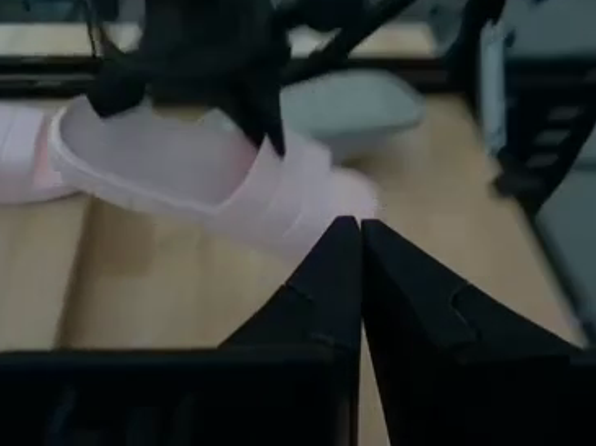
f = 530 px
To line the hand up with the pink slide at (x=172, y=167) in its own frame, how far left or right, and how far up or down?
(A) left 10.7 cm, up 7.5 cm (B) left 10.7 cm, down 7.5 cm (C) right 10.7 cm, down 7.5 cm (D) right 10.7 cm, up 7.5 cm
(B) left 10.7 cm, down 7.5 cm
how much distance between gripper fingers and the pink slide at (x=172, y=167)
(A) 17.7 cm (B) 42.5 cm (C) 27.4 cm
(C) 27.4 cm
